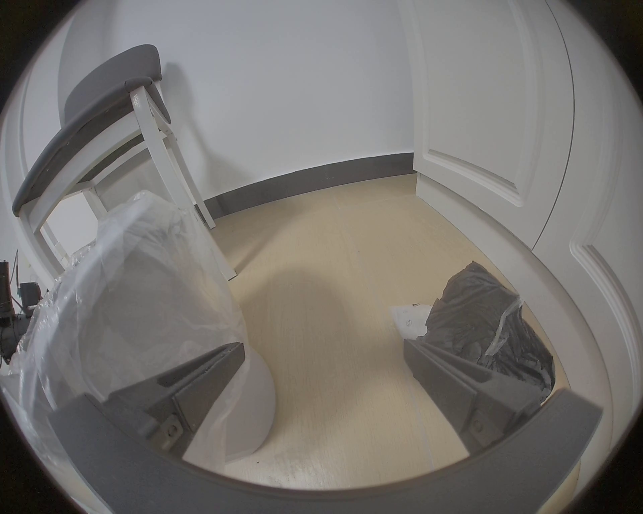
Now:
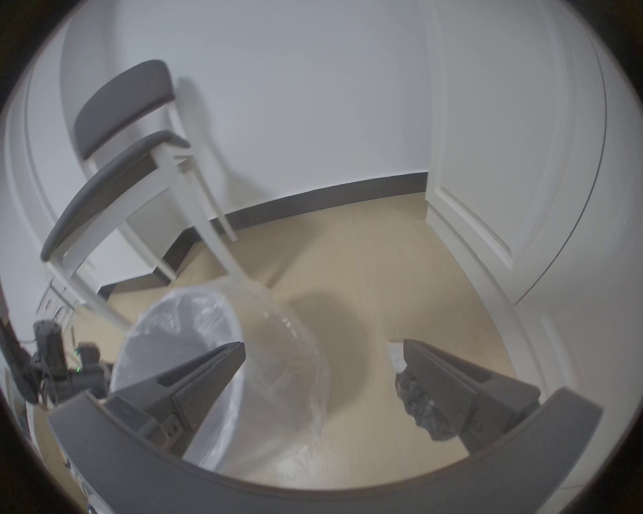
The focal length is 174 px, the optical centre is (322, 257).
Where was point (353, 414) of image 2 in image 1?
[353, 411]
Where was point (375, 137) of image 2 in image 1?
[358, 116]
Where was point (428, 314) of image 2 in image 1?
[434, 276]
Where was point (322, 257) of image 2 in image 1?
[305, 231]
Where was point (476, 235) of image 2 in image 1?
[473, 183]
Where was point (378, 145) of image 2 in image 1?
[362, 124]
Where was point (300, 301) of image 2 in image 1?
[279, 274]
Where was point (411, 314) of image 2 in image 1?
[414, 278]
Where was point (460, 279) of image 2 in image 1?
[462, 241]
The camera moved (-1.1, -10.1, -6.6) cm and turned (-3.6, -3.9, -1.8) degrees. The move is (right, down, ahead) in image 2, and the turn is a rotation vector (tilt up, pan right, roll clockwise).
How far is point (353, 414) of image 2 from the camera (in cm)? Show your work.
Match in image 1: (353, 411)
Lens distortion: too large to triangulate
Estimated depth ≈ 24.0 cm
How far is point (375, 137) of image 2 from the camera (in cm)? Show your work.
Match in image 1: (358, 116)
Lens distortion: too large to triangulate
Estimated depth ≈ 53.5 cm
